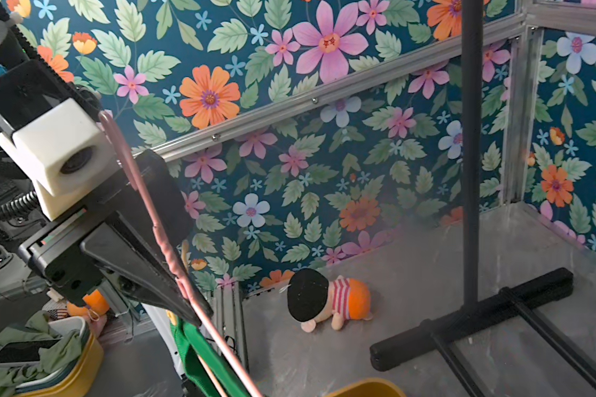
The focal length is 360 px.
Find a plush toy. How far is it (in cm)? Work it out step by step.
Pixel: (322, 299)
Endpoints: (287, 301), (370, 296)
Apparent span = √((370 - 287)² + (301 - 296)²) = 83 px
Physical span ≈ 16.9 cm
Depth = focal length · physical span / apparent span = 360 · 16.9 / 83 = 73.3 cm
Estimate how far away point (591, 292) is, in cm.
66.4
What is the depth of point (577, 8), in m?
0.589
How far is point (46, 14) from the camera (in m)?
0.613
